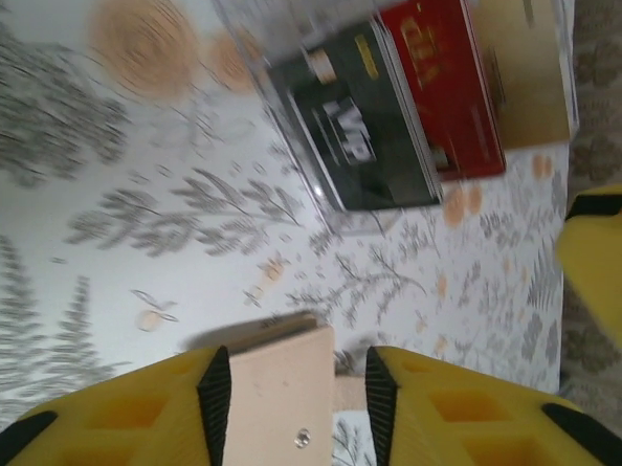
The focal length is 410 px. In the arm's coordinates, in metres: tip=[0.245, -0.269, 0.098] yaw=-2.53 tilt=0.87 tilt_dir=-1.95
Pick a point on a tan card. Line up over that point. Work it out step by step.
Tan card: pixel (523, 58)
Going straight down, the gripper lands at: (140, 305)
Offset right in the image ≈ 0.134 m
Offset up in the image ≈ 0.100 m
Image right, in the arm's axes = (cos(yaw), sin(yaw)) = (cos(-2.53), sin(-2.53)) = (-0.819, -0.574)
Image up, in the arm's axes = (-sin(yaw), cos(yaw)) = (0.574, -0.819)
Move = offset right × image right + offset up × image up = 0.134 × (-0.819, -0.574) + 0.100 × (0.574, -0.819) = (-0.052, -0.159) m
Goal = tip + move = (0.245, -0.269) + (-0.052, -0.159) = (0.193, -0.428) m
Length of the move = √((-0.052)² + (-0.159)²) = 0.167 m
Already lined up (within 0.02 m)? 0.167 ≥ 0.02, so no
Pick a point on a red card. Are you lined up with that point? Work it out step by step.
Red card: pixel (444, 68)
Going straight down, the gripper lands at: (140, 305)
Offset right in the image ≈ 0.107 m
Offset up in the image ≈ 0.096 m
Image right, in the arm's axes = (cos(yaw), sin(yaw)) = (cos(-2.53), sin(-2.53)) = (-0.819, -0.574)
Image up, in the arm's axes = (-sin(yaw), cos(yaw)) = (0.574, -0.819)
Move = offset right × image right + offset up × image up = 0.107 × (-0.819, -0.574) + 0.096 × (0.574, -0.819) = (-0.033, -0.140) m
Goal = tip + move = (0.245, -0.269) + (-0.033, -0.140) = (0.212, -0.409) m
Length of the move = √((-0.033)² + (-0.140)²) = 0.144 m
Lined up (within 0.02 m)? 0.144 ≥ 0.02, so no
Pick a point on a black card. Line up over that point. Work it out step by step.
Black card: pixel (360, 136)
Going straight down, the gripper lands at: (140, 305)
Offset right in the image ≈ 0.089 m
Offset up in the image ≈ 0.068 m
Image right, in the arm's axes = (cos(yaw), sin(yaw)) = (cos(-2.53), sin(-2.53)) = (-0.819, -0.574)
Image up, in the arm's axes = (-sin(yaw), cos(yaw)) = (0.574, -0.819)
Move = offset right × image right + offset up × image up = 0.089 × (-0.819, -0.574) + 0.068 × (0.574, -0.819) = (-0.034, -0.107) m
Goal = tip + move = (0.245, -0.269) + (-0.034, -0.107) = (0.211, -0.376) m
Length of the move = √((-0.034)² + (-0.107)²) = 0.112 m
Already lined up (within 0.02 m)? 0.112 ≥ 0.02, so no
